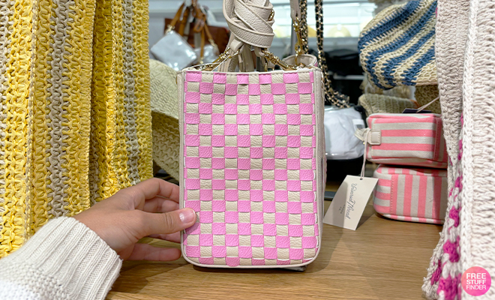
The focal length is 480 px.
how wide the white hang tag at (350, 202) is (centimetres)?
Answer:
roughly 3.8 centimetres
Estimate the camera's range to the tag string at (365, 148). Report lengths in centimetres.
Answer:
roughly 57.4 centimetres
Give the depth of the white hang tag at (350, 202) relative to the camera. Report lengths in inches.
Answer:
roughly 21.9 inches
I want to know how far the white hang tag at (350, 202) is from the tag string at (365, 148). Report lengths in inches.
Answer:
roughly 2.7 inches
